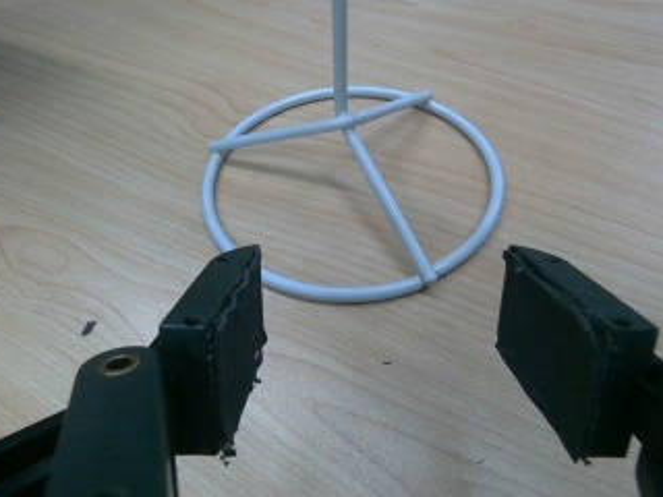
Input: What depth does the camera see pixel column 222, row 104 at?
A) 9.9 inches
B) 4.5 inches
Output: A) 9.9 inches
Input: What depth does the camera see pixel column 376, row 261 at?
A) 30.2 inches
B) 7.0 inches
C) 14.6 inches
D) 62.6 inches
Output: B) 7.0 inches
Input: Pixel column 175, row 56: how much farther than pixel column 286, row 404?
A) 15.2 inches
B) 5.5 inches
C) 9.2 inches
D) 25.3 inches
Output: B) 5.5 inches
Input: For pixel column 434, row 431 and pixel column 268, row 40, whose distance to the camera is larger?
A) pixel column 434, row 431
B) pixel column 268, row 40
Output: B) pixel column 268, row 40
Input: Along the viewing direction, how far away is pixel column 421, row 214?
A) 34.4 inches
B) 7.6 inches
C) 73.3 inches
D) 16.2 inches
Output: B) 7.6 inches
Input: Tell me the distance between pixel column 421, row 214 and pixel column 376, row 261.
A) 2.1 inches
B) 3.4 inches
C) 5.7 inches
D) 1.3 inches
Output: D) 1.3 inches
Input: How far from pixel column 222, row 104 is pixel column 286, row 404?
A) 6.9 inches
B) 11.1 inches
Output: A) 6.9 inches
